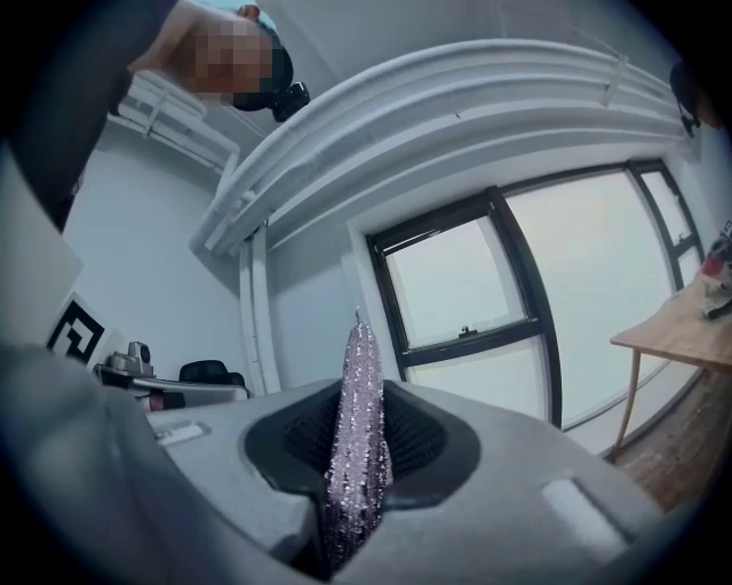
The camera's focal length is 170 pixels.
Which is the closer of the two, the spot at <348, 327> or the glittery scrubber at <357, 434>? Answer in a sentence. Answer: Out of the spot at <348, 327> and the glittery scrubber at <357, 434>, closest to the camera is the glittery scrubber at <357, 434>.
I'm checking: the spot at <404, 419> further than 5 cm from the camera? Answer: yes
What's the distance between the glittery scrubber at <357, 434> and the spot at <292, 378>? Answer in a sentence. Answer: Between the glittery scrubber at <357, 434> and the spot at <292, 378>, the distance is 125.5 cm.
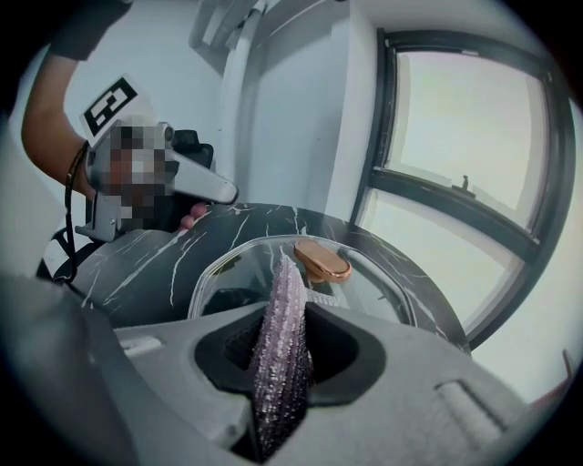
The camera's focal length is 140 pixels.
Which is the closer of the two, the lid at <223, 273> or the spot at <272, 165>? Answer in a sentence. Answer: Out of the lid at <223, 273> and the spot at <272, 165>, closest to the camera is the lid at <223, 273>.
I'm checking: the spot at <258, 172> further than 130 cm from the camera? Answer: no
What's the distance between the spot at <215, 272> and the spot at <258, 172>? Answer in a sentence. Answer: Between the spot at <215, 272> and the spot at <258, 172>, the distance is 83.9 cm.
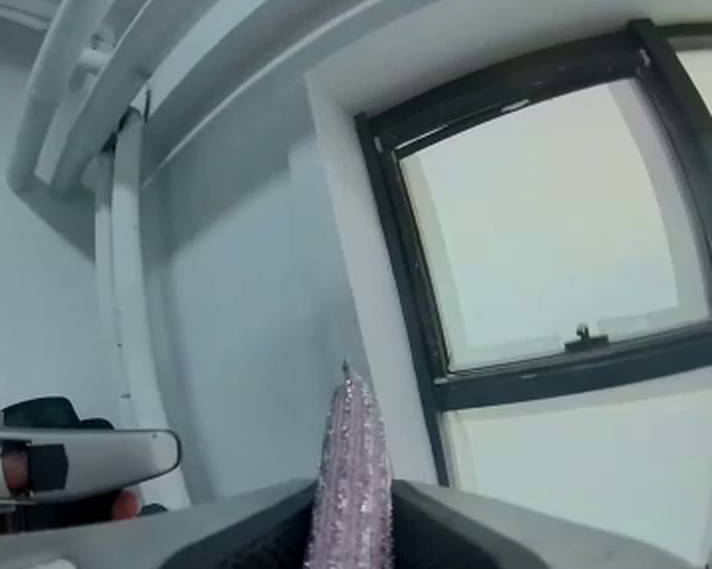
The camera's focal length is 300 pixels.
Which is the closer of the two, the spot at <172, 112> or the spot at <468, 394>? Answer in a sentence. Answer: Out of the spot at <172, 112> and the spot at <468, 394>, closest to the camera is the spot at <468, 394>.
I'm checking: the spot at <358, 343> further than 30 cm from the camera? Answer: yes
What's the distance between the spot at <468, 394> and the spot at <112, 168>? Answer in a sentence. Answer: Between the spot at <468, 394> and the spot at <112, 168>, the distance is 136.1 cm.
